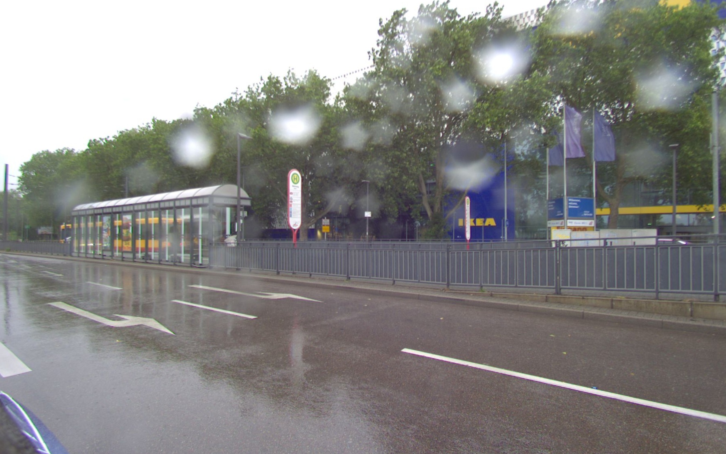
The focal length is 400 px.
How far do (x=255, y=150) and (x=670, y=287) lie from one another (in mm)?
38280

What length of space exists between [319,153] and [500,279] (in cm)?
3817

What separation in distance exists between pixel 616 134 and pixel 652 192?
14.8 metres

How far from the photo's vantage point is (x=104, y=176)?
60.6 meters

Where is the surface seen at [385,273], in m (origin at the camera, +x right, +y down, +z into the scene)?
(0.53, 1.08, 9.69)

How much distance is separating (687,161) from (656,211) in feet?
67.8

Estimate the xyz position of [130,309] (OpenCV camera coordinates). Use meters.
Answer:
(-11.14, 3.84, 19.08)

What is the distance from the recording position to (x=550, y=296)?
720 centimetres

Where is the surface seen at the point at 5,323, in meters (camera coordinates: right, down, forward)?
(-6.06, 1.58, 6.70)

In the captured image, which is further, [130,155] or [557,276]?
[130,155]

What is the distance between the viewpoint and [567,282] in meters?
7.21

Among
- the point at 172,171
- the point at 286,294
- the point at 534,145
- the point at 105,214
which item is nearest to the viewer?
the point at 286,294

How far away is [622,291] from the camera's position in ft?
22.6

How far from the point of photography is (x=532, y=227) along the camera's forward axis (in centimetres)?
5509

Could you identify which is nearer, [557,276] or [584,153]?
[557,276]

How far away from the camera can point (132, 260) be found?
19.1 metres

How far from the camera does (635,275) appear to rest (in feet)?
21.6

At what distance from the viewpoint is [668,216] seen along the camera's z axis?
46957 millimetres

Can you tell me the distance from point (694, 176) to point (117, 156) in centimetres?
6922

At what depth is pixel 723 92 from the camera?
6.06m

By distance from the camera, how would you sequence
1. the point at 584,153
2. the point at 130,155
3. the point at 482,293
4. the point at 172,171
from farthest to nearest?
the point at 130,155 > the point at 172,171 > the point at 584,153 > the point at 482,293

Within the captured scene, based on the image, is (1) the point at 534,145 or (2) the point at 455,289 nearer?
(2) the point at 455,289

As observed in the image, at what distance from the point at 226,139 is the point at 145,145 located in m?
28.0
